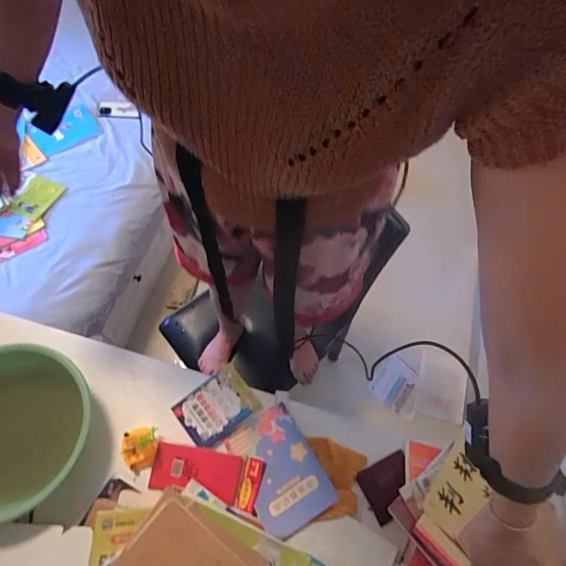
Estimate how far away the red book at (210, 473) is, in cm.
75.6
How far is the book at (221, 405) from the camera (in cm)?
81.5
